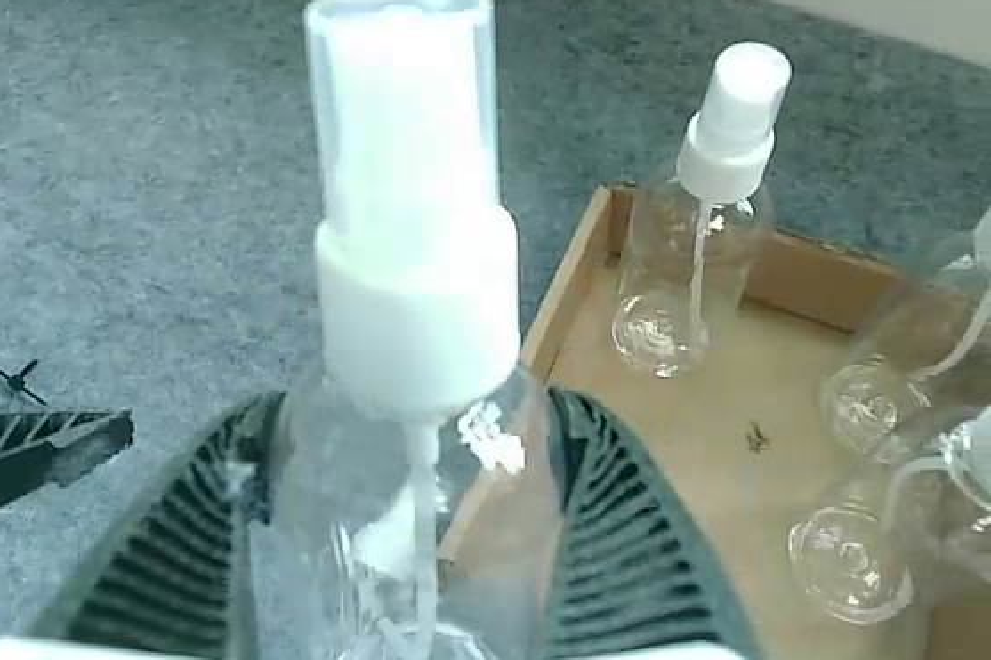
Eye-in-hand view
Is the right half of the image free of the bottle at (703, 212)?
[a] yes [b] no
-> b
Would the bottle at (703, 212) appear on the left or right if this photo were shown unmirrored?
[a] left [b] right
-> b
